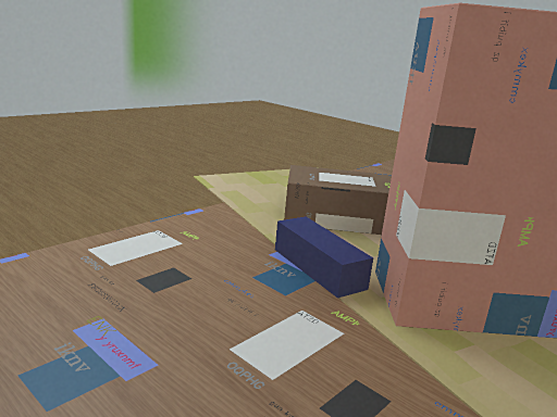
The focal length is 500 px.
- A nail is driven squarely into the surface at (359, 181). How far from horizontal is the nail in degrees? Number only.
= 90
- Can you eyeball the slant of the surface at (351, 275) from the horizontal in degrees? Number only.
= 90
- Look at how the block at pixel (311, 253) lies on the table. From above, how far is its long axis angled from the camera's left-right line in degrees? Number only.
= 58
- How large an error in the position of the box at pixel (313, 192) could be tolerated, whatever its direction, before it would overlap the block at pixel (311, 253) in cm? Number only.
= 5.0
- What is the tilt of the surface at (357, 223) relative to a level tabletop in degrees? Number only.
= 90
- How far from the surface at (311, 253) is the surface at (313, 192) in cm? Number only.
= 12.3
